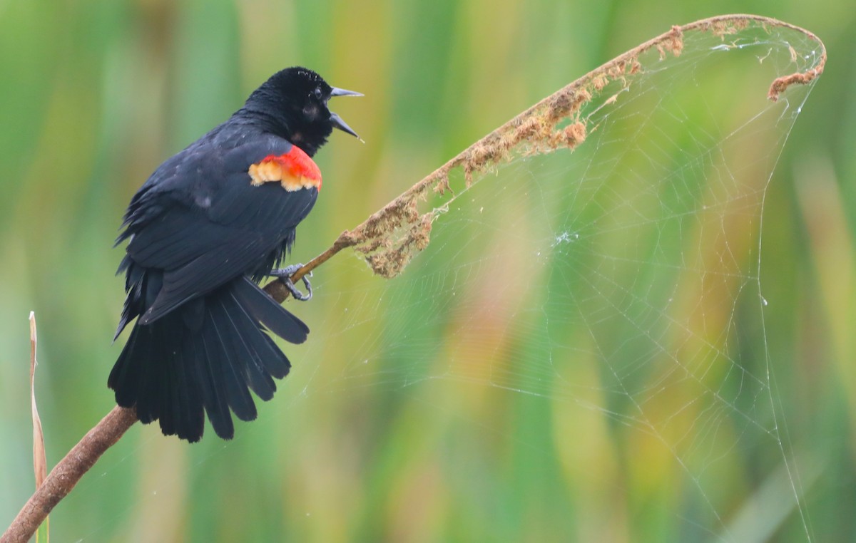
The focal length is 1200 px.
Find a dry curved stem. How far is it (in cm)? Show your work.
Location: (522, 138)
Opposite edges: (265, 288), (787, 23)
Apparent size = √((787 − 265)² + (288 − 23)²) = 585 px
Actual size ≈ 25.7 cm
Distance = focal length × actual size / apparent size = 1200 × 25.7 / 585 = 52.7 cm
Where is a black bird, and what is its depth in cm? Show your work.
Location: (220, 260)
Opposite edges: (161, 429), (289, 68)
Apparent size = √((289 − 161)² + (429 − 68)²) = 383 px
Actual size ≈ 19.3 cm
Distance = focal length × actual size / apparent size = 1200 × 19.3 / 383 = 60.5 cm
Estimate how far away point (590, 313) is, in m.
0.675
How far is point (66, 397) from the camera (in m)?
0.663
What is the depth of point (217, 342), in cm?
59.6
